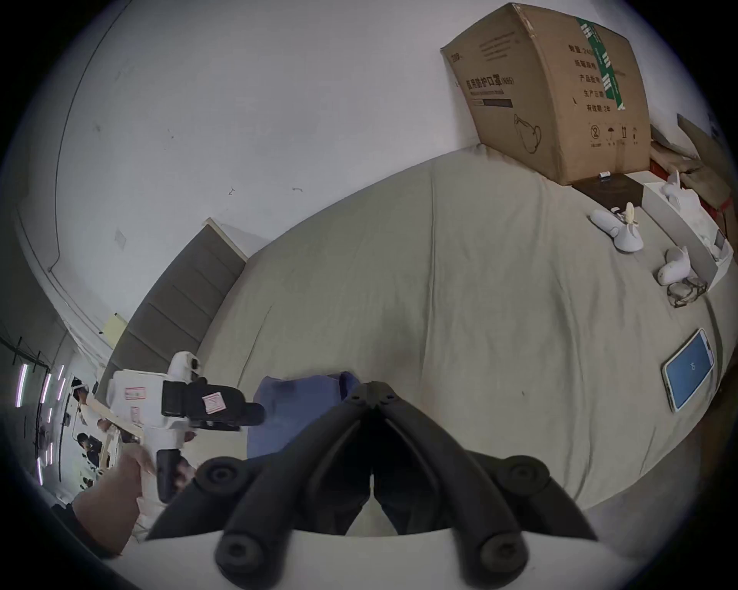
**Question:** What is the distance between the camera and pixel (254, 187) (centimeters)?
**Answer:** 97.6 cm.

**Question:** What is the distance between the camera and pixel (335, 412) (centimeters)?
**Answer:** 8.1 cm.

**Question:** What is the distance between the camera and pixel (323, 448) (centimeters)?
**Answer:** 6.0 cm.

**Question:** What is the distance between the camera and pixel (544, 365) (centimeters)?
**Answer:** 20.8 cm.

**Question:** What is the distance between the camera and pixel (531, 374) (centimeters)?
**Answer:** 21.2 cm.

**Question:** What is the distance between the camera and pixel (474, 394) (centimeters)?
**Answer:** 23.6 cm.

